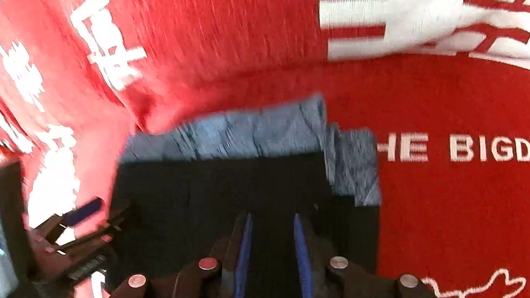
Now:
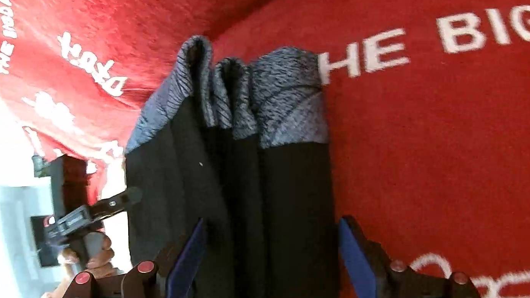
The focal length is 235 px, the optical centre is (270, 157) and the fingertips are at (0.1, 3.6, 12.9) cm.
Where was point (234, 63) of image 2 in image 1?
[336, 131]
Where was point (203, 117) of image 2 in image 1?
[325, 171]
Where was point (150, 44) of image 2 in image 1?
[203, 57]
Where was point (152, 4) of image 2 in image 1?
[241, 24]
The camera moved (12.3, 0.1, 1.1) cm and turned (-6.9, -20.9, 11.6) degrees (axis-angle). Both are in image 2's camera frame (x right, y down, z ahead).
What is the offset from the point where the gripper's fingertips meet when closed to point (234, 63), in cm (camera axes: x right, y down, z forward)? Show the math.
In image 1: (336, 131)
Lens distortion: small
With the camera's turn undone = (336, 131) rotated by (6.9, 20.9, -11.6) degrees = (435, 68)
Parallax in x = 435 - 234 = 201 px
Pixels from centre = 435 - 270 = 165 px
Depth = (focal length * move right - pixels from centre * move ahead) / parallax = (235 * 12.3 - 165 * 1.1) / 201 = (2890.5 - 181.5) / 201 = 2709 / 201 = 13.5 cm
Right of the camera ~ -2.2 cm
Down from the camera ~ -5.8 cm
From the fingertips = (right, down, depth) - fingertips = (-2.2, -5.8, 13.5) - (0.1, 3.6, 12.9) = (-2.3, -9.4, 0.6) cm
Would the fingertips close on that exact spot? no
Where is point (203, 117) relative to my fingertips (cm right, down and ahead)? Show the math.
In image 1: (325, 171)
Lens distortion: small
With the camera's turn undone = (325, 171) rotated by (6.9, 20.9, -11.6) degrees = (428, 119)
Parallax in x = 428 - 203 = 225 px
Pixels from centre = 428 - 270 = 158 px
Depth = (focal length * move right - pixels from centre * move ahead) / parallax = (235 * 12.3 - 158 * 1.1) / 225 = (2890.5 - 173.8) / 225 = 2716.7 / 225 = 12.1 cm
Right of the camera ~ -3.6 cm
Down from the camera ~ -2.2 cm
From the fingertips = (right, down, depth) - fingertips = (-3.6, -2.2, 12.1) - (0.1, 3.6, 12.9) = (-3.7, -5.8, -0.8) cm
Would the fingertips close on that exact spot? no
